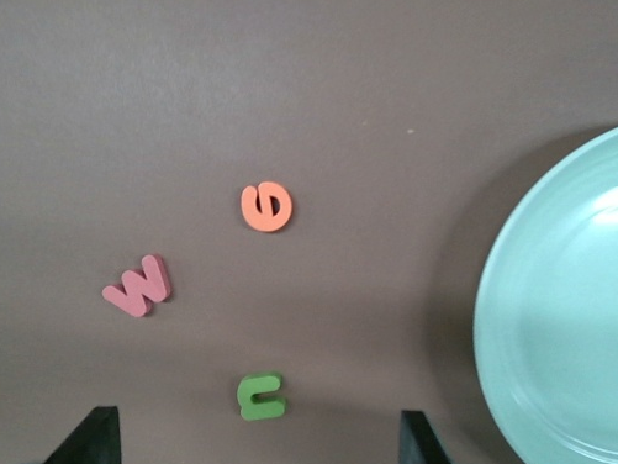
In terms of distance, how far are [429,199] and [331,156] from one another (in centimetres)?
5.6

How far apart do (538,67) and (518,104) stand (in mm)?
20

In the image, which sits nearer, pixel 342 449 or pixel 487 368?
pixel 487 368

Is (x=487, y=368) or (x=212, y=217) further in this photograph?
(x=212, y=217)

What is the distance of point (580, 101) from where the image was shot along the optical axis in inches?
9.67

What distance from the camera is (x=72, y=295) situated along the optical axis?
0.26 m

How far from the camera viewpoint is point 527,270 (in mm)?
243

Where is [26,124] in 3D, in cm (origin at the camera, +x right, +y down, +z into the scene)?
(-15.3, -5.8, 25.4)

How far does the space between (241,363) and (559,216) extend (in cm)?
18.2

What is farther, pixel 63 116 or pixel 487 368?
pixel 63 116

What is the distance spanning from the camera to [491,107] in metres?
0.25

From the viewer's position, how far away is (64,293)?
0.26 m

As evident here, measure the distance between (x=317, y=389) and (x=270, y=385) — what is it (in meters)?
0.03

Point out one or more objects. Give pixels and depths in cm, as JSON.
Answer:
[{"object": "empty green plate", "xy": [589, 319], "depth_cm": 24.7}]

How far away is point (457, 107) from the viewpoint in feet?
0.81

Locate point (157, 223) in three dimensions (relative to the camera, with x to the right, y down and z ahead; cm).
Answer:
(-8.2, -0.4, 25.5)

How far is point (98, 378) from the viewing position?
262 millimetres

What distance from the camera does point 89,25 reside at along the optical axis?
0.819ft
